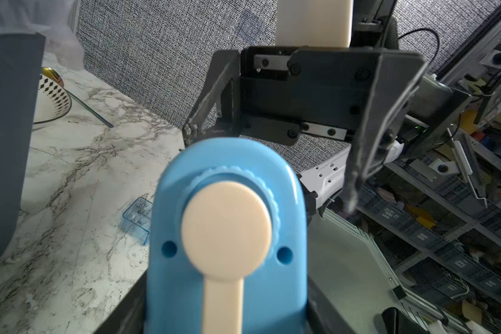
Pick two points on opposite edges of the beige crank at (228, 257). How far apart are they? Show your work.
True size ≈ 2.1 cm
Edges: (187, 257), (265, 257)
Size in the image = 265 − 187 = 78 px
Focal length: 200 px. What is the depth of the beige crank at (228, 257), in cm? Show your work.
Distance from the camera = focal length × true size / size in the image = 200 × 2.1 / 78 = 5.4 cm
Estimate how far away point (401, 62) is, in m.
0.100
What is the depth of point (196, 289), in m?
0.061
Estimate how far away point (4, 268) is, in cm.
20.6
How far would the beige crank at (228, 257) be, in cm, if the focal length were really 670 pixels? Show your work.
Distance from the camera = focal length × true size / size in the image = 670 × 2.1 / 78 = 18.0 cm
